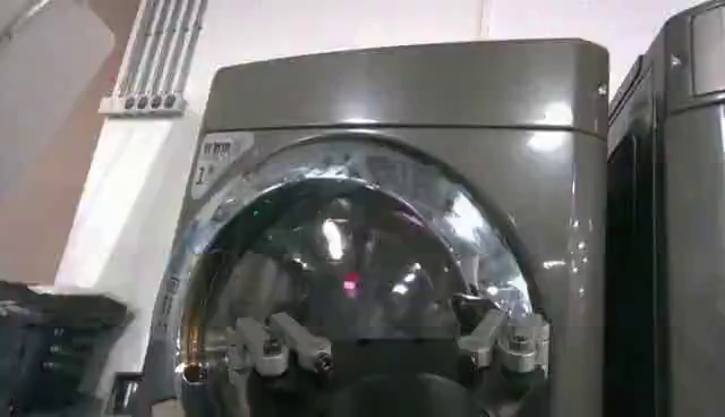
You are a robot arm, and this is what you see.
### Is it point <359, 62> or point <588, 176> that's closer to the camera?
point <588, 176>

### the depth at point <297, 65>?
62.8 cm

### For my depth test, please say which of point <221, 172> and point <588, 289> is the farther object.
point <221, 172>

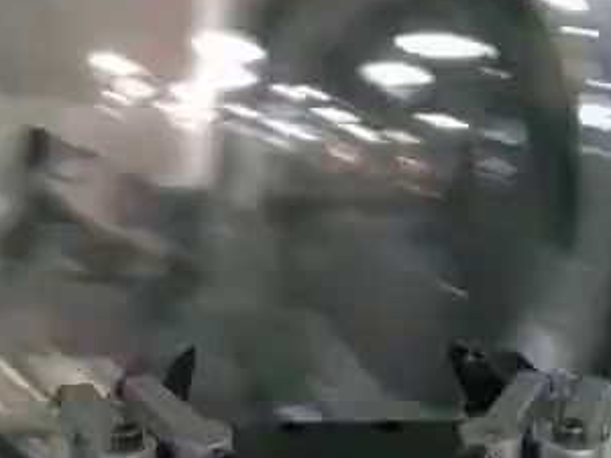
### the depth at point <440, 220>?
22.3 cm

